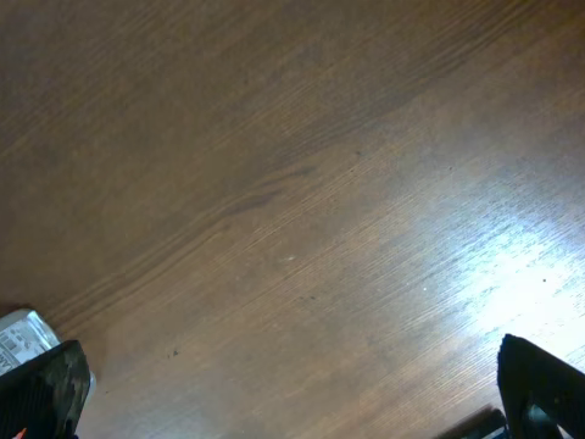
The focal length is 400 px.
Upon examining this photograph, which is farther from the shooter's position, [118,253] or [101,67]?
[118,253]

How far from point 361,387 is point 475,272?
0.16 m

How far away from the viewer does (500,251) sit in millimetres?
390

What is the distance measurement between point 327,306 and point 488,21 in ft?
0.99

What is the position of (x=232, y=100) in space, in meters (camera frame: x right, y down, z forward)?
(-0.056, -0.109, 0.361)

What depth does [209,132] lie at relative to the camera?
1.197 feet

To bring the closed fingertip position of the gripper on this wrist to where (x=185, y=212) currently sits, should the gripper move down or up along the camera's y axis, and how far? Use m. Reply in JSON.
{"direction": "up", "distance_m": 0.041}

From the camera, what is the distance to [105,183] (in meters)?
0.37

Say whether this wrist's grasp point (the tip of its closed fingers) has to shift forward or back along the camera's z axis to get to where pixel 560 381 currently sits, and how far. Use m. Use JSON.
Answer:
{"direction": "back", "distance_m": 0.021}

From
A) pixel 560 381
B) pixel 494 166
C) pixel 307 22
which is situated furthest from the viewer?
pixel 494 166

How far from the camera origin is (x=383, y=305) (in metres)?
0.40

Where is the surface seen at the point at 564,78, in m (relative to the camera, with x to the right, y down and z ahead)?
(0.247, -0.128, 0.364)

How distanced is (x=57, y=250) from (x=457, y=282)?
0.40 metres

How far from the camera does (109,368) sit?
0.40 meters

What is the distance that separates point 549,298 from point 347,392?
222 mm

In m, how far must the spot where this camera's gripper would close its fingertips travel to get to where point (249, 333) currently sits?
0.32

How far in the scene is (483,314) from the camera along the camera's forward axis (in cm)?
40.1

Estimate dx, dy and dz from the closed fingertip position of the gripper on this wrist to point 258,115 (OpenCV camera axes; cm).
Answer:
(-2.7, -13.1, 26.9)

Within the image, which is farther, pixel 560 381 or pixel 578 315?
pixel 578 315

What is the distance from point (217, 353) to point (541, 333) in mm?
329

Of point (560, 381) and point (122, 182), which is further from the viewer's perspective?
point (122, 182)

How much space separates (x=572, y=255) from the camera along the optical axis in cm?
39.3

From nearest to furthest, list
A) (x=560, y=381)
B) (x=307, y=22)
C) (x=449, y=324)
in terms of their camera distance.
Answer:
(x=560, y=381) → (x=307, y=22) → (x=449, y=324)

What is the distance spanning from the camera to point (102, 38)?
0.35 m

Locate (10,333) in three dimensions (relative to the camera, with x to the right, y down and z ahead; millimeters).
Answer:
(-251, 101, 339)

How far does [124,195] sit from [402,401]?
351 millimetres

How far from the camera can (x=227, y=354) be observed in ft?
1.32
